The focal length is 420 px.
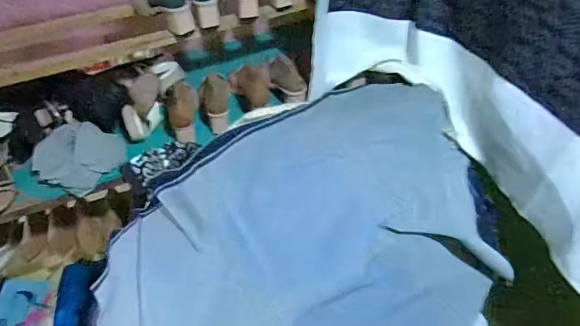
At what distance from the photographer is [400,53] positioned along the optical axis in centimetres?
112.4

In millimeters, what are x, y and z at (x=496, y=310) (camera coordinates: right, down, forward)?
(549, 400, 1213)

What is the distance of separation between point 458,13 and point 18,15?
1.097 m

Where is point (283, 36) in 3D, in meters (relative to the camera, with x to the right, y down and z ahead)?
(-0.028, -0.422, 1.411)

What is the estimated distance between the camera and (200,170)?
844 mm

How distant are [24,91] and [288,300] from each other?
829mm

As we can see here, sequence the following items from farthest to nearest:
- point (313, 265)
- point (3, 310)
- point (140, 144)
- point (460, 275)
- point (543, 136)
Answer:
point (3, 310)
point (140, 144)
point (543, 136)
point (460, 275)
point (313, 265)

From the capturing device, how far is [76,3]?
1.131 meters

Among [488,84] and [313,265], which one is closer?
[313,265]

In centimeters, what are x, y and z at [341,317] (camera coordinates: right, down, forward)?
(7.9, 24.8, 69.1)

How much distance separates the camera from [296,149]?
2.717 ft

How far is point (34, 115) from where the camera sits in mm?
993

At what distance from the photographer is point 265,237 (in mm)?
724

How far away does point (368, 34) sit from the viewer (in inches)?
44.36

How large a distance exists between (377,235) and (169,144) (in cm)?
54.2

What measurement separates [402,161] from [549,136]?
0.305 metres

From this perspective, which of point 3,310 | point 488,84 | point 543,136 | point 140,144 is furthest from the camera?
point 3,310

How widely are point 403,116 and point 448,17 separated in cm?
33.8

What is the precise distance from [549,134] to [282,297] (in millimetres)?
601

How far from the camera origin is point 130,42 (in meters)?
1.075

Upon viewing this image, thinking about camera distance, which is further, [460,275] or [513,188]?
[513,188]

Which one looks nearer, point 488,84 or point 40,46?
point 488,84

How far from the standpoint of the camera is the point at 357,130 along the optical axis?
32.90 inches
